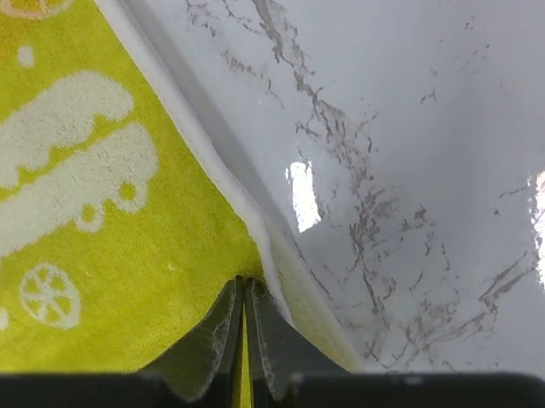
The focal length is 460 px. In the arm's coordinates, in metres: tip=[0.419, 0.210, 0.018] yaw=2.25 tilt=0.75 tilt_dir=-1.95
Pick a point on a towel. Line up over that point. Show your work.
Towel: at (67, 222)
Going straight down, the gripper lands at: (248, 289)
Offset right in the image ≈ -0.072 m
Offset up in the image ≈ 0.017 m
Image right, in the arm's axes = (cos(yaw), sin(yaw)) = (cos(2.25), sin(2.25)) = (-0.628, 0.778)
Image up, in the arm's axes = (-sin(yaw), cos(yaw)) = (-0.778, -0.628)
Move = offset right · image right + offset up · image up = -0.072 · (-0.628, 0.778) + 0.017 · (-0.778, -0.628) = (0.032, -0.067) m
New position = tip + move = (0.419, 0.210) + (0.032, -0.067) = (0.451, 0.143) m
Distance to move = √(0.032² + (-0.067)²) = 0.074 m
Already lined up (within 0.02 m)? 0.074 ≥ 0.02, so no
